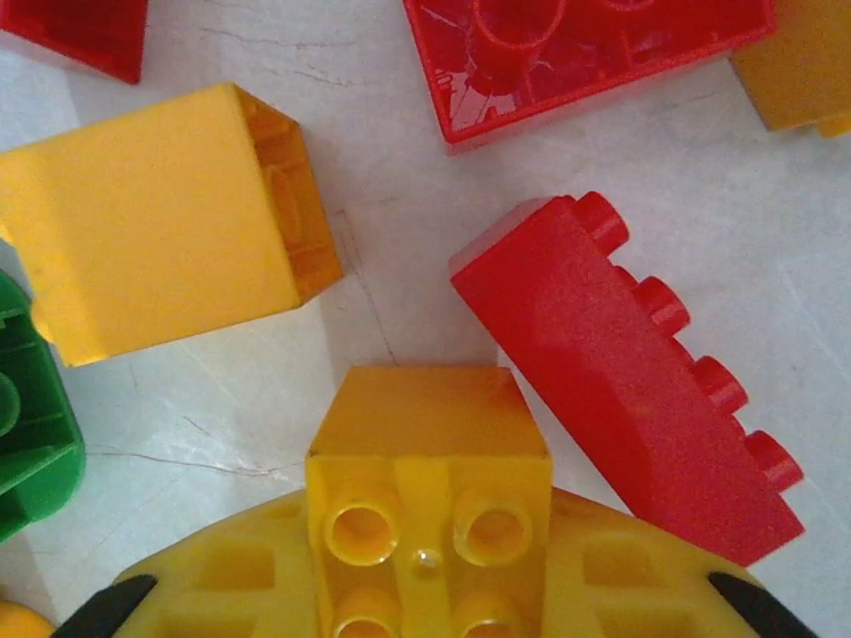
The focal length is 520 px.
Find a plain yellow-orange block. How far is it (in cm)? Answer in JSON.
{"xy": [160, 219], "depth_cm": 7.2}
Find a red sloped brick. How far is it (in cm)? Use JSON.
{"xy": [625, 412], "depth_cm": 7.8}
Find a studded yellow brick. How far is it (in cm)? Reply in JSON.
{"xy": [428, 452], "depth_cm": 6.2}
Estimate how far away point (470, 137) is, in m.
0.076
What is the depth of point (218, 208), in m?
0.071
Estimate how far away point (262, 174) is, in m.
0.071
